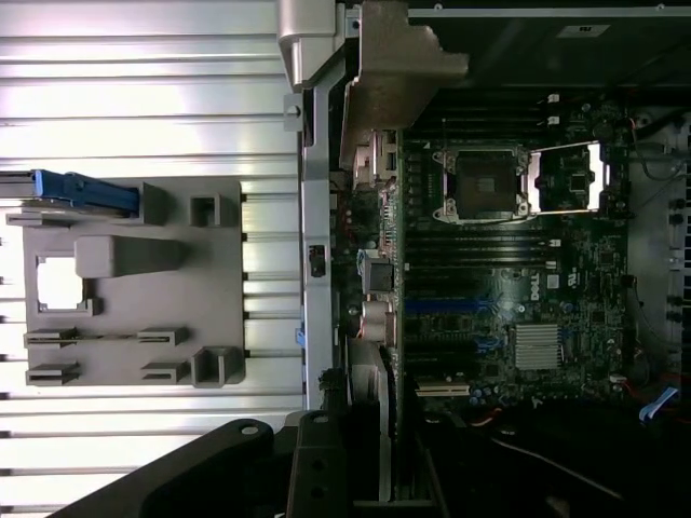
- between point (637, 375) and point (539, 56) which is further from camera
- point (637, 375)
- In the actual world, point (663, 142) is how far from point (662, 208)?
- 7 centimetres
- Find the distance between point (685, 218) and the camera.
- 42 centimetres
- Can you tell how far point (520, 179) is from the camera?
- 40 centimetres
